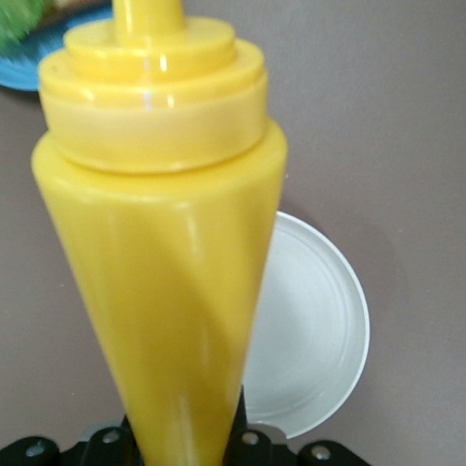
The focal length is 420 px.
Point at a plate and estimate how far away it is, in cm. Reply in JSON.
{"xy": [311, 326], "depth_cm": 33.9}
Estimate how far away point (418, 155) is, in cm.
31.3
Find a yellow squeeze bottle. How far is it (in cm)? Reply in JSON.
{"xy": [161, 153], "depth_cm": 6.7}
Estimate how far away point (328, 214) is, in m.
0.329
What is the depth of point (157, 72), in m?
0.064
